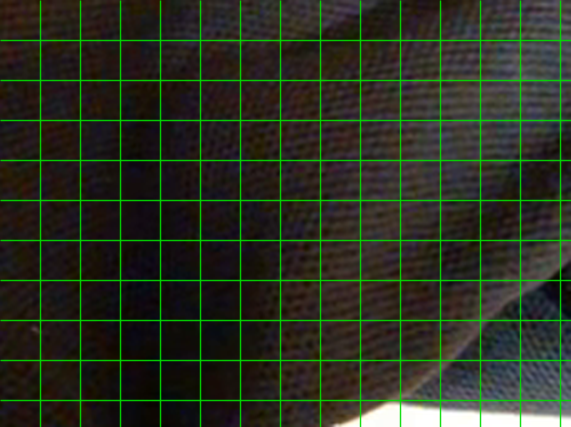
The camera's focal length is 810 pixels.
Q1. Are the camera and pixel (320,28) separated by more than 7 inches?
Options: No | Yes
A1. No

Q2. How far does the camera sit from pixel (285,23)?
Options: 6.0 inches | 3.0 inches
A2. 3.0 inches

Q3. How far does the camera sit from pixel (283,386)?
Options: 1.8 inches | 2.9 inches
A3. 2.9 inches

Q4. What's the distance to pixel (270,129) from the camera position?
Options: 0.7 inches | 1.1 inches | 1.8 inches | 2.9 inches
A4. 2.9 inches

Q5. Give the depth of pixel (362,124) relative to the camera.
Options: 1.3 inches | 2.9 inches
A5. 2.9 inches

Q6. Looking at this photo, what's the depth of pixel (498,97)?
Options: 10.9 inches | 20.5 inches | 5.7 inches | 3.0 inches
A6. 3.0 inches

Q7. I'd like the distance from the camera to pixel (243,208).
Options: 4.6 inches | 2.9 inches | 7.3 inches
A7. 2.9 inches

